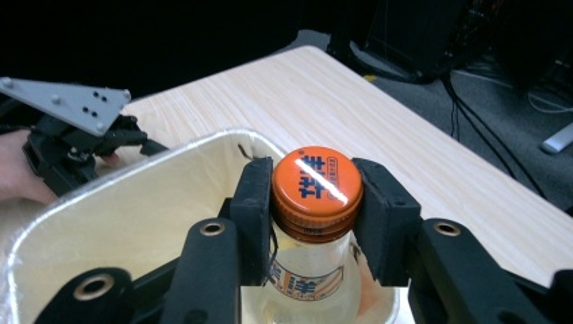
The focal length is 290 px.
[request] Which of the orange cap at column 316, row 178 or the bottle at column 303, row 282 would a wiper moving upward from the image's bottom border reach sooner?
[reply] the bottle
[request] If y coordinates were measured upward from the bottom edge of the photo, which of the orange cap at column 316, row 178 or the bottle at column 303, row 282 would have the larger y?
[reply] the orange cap
